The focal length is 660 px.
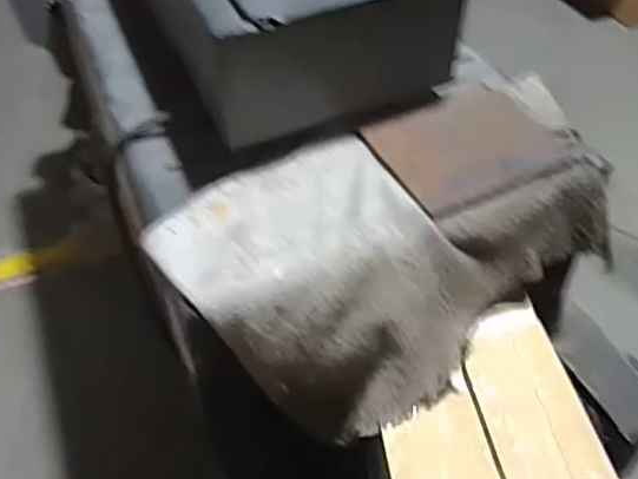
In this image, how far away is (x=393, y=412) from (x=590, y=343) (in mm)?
403

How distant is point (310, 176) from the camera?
0.79 m

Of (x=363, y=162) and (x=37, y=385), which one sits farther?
(x=37, y=385)

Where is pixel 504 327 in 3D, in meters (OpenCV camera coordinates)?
(0.213, 0.096, 0.792)

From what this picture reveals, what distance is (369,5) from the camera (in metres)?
0.74

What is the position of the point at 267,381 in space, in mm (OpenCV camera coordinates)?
(-55, 145, 725)

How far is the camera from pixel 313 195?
76.6 centimetres

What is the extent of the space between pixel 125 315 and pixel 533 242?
1696 millimetres

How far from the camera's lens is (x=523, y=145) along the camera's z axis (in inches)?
31.03

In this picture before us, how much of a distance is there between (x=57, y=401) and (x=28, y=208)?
1.996 ft

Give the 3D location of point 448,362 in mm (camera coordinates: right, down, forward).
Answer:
(140, 129, 750)

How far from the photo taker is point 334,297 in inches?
27.57

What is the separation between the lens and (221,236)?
724 mm

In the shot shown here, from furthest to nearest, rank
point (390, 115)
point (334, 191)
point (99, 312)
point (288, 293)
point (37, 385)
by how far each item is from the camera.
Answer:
point (99, 312)
point (37, 385)
point (390, 115)
point (334, 191)
point (288, 293)

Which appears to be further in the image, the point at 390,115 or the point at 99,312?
the point at 99,312

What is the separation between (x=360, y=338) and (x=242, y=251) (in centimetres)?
15.5

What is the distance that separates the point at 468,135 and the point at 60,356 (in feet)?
5.68

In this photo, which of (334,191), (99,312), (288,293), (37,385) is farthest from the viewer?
(99,312)

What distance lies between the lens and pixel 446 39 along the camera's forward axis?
2.700 feet

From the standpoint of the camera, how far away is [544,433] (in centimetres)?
71.5

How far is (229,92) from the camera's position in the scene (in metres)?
0.73

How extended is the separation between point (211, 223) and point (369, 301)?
0.630 feet

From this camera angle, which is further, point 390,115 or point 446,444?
point 390,115
